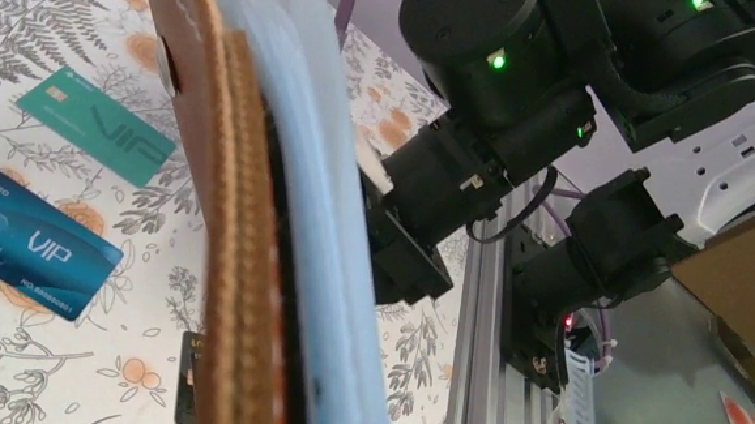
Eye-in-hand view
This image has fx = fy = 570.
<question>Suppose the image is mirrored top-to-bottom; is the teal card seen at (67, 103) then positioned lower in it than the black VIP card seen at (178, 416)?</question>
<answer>Yes</answer>
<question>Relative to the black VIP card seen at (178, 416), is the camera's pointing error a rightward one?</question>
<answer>Yes</answer>
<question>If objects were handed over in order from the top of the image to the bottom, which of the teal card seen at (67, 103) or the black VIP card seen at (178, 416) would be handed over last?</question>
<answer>The black VIP card</answer>
